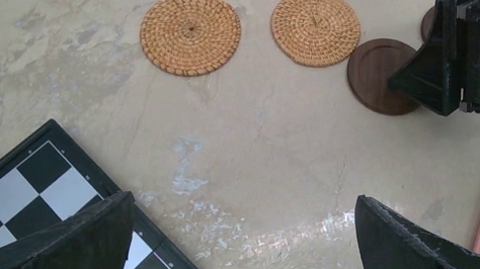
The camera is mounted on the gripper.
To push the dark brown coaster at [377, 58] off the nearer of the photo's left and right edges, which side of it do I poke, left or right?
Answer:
Left
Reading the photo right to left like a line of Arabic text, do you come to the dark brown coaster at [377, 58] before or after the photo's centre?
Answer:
Before
